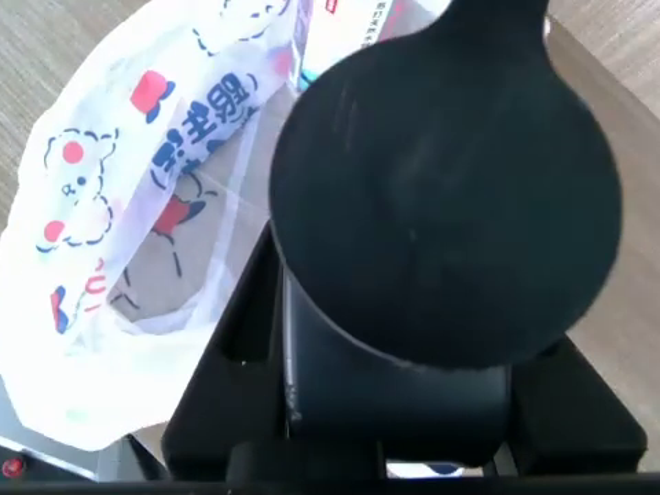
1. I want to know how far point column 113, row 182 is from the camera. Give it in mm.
249 millimeters
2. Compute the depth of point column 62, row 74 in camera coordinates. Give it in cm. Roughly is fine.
32 centimeters
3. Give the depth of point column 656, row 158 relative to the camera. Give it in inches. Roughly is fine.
15 inches
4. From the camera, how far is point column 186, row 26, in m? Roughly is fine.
0.27 meters
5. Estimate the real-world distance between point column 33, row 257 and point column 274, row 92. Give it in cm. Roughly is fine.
20 centimeters
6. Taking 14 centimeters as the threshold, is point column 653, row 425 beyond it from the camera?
Yes
